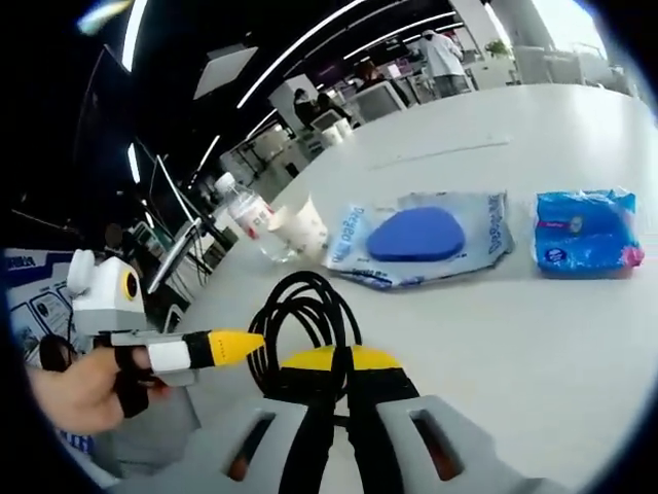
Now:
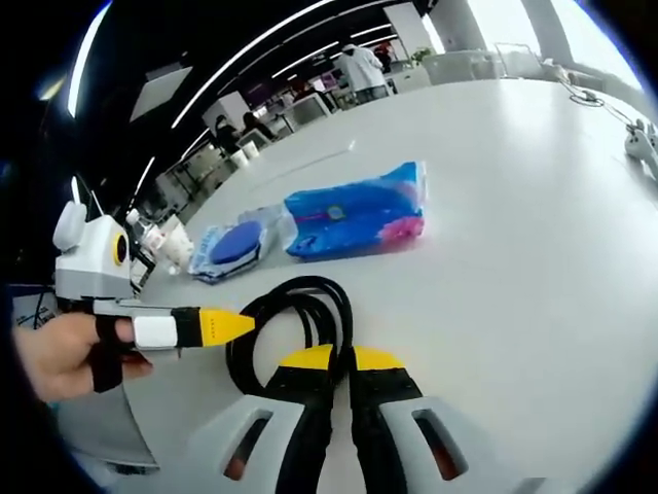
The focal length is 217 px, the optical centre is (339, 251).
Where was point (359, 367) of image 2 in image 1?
on the gripper
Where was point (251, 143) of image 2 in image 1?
[343, 120]
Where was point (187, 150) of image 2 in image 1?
[253, 130]
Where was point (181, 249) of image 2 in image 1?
[312, 233]
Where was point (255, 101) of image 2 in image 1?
[325, 83]
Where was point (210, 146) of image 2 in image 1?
[277, 127]
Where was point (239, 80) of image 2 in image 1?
[305, 63]
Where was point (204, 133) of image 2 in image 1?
[270, 114]
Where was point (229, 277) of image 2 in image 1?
[424, 284]
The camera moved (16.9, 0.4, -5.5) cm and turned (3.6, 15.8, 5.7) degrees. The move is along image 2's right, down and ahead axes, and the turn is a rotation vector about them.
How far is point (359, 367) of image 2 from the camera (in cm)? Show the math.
Same point in image 1: it moves with the camera, so can't triangulate
Depth by eye: about 8.1 cm
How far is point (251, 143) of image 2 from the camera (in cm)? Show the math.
Same point in image 1: (343, 120)
Lens distortion: too large to triangulate
Depth by eye: about 98.3 cm
